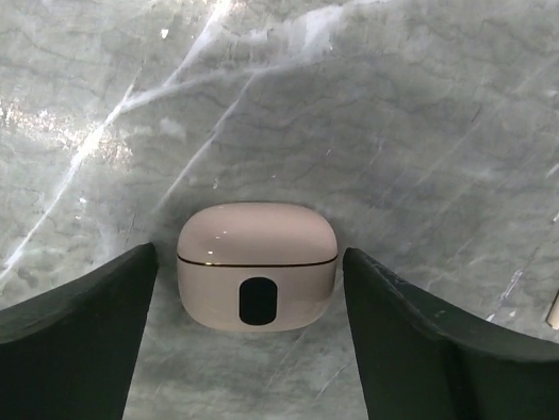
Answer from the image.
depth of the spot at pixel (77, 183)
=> 14.0 cm.
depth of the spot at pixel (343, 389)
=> 18.2 cm.
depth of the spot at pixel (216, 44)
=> 12.9 cm.
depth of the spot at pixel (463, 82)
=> 14.0 cm.
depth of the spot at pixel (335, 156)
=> 14.5 cm.
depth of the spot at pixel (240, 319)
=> 13.6 cm.
